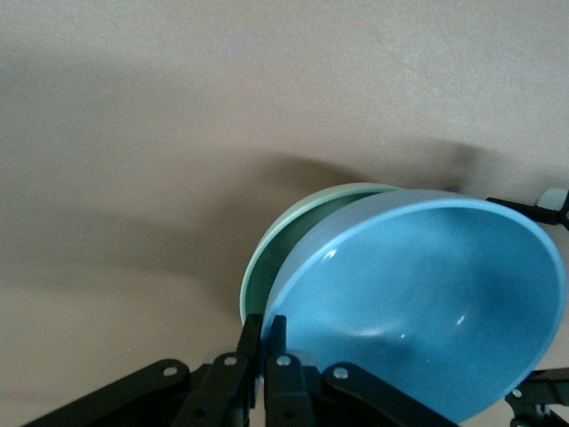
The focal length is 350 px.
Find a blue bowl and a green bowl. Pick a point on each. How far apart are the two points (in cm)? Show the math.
Blue bowl: pixel (429, 288), depth: about 18.1 cm
Green bowl: pixel (307, 213), depth: about 17.0 cm
Difference in the image plane: about 7.7 cm
Depth difference = 18.1 - 17.0 = 1.1 cm
Distance = sqrt(difference in the image plane^2 + depth difference^2) = sqrt(7.7^2 + 1.1^2) = 7.8 cm
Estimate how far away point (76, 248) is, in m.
0.22
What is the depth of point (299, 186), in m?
0.22
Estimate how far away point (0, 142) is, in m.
0.19
